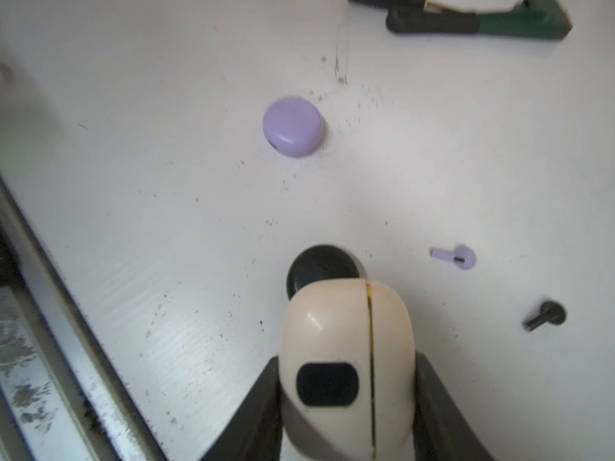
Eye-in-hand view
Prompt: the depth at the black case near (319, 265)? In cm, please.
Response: 17.0 cm

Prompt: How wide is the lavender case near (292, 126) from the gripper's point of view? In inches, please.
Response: 2.0 in

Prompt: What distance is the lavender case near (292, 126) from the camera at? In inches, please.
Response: 8.2 in

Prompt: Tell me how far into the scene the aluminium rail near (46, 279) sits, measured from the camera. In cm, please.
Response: 16.5 cm

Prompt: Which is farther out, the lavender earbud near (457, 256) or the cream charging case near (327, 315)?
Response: the lavender earbud

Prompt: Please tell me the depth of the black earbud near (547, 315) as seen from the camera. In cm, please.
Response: 18.9 cm

